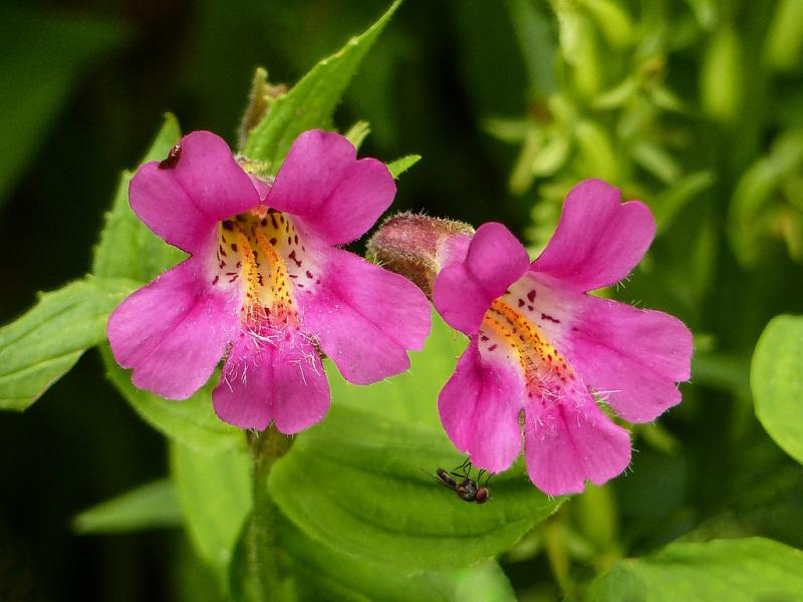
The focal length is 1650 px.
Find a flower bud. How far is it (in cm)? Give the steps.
Position in the image: (419, 246)
Edge pixels: (367, 250), (468, 243)
Apparent span = sqrt((468 - 367)**2 + (250 - 243)**2) = 101 px
True span ~ 1.1 cm
Depth = focal length * true span / apparent span = 1650 * 1.1 / 101 = 18.0 cm
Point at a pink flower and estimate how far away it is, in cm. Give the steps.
Position in the image: (265, 281)
Edge pixels: (111, 314), (419, 290)
Apparent span = sqrt((419 - 111)**2 + (314 - 290)**2) = 309 px
True span ~ 3.0 cm
Depth = focal length * true span / apparent span = 1650 * 3.0 / 309 = 16.0 cm
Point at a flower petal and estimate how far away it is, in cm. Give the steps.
Position in the image: (173, 331)
Edge pixels: (137, 385), (207, 282)
Apparent span = sqrt((207 - 137)**2 + (385 - 282)**2) = 125 px
True span ~ 1.2 cm
Depth = focal length * true span / apparent span = 1650 * 1.2 / 125 = 15.8 cm
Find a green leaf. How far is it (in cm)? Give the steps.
Position in the image: (396, 495)
Edge pixels: (276, 465), (531, 527)
Apparent span = sqrt((531 - 276)**2 + (527 - 465)**2) = 262 px
True span ~ 2.9 cm
Depth = focal length * true span / apparent span = 1650 * 2.9 / 262 = 18.3 cm
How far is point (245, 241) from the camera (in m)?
0.18
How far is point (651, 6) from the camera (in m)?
0.24
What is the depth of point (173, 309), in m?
0.16
